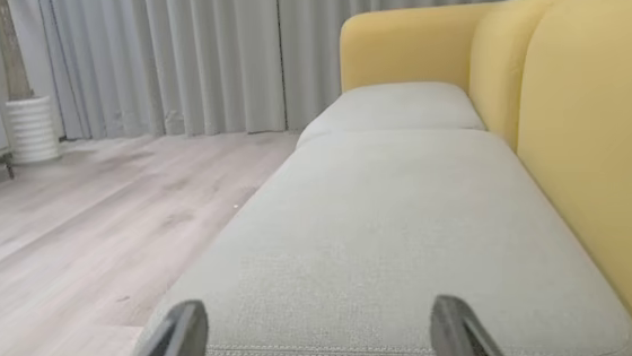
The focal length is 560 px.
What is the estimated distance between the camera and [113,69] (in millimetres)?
3920

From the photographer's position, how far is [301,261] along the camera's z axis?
69.4 cm

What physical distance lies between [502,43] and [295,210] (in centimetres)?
107.5

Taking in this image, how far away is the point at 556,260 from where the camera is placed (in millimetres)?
683

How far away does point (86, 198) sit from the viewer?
2.502 meters

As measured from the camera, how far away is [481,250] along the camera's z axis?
703 millimetres

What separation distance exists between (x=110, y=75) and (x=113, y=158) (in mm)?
847

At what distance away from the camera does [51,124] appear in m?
3.342

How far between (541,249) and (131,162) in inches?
110.77

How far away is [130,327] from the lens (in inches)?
51.49

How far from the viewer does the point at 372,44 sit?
279.1cm

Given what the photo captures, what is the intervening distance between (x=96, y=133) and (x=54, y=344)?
3.049 metres

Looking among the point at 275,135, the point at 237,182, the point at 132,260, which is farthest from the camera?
the point at 275,135

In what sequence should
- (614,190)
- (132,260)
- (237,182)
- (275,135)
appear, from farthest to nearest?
(275,135) → (237,182) → (132,260) → (614,190)

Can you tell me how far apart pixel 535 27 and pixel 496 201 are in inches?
30.93

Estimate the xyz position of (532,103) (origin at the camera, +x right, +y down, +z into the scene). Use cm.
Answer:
(50.2, -16.9, 134.3)

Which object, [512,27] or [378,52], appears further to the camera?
[378,52]

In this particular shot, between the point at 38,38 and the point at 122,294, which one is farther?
the point at 38,38

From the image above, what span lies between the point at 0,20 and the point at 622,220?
344.0 centimetres

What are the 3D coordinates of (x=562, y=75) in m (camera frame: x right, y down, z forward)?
(0.459, -0.188, 1.083)

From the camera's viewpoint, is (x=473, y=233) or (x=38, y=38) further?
(x=38, y=38)

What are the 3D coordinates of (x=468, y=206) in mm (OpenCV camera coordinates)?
(238, 45, 874)

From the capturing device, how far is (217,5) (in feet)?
12.227
